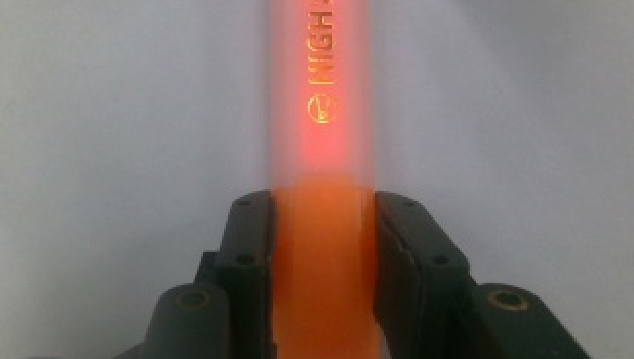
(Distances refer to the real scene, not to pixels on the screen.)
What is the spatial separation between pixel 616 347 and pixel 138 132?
133 mm

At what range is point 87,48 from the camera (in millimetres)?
123

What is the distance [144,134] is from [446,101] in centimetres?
8.2

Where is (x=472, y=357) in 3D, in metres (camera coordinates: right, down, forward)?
(0.022, 0.026, 0.065)

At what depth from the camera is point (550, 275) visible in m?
0.115

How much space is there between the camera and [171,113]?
0.120 m

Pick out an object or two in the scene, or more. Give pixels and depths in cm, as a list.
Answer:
- orange marker (321, 161): 8.7 cm

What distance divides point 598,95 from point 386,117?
5.7 centimetres

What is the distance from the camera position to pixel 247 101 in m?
0.122

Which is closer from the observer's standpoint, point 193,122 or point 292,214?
point 292,214

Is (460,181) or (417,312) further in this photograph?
(460,181)

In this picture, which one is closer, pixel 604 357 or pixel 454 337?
pixel 454 337

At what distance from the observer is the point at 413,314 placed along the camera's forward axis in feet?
0.232

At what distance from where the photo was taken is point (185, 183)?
11.6cm

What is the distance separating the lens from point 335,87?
90mm

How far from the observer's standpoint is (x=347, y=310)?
82mm

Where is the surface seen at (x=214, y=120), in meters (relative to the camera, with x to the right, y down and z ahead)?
(-0.028, -0.016, 0.120)
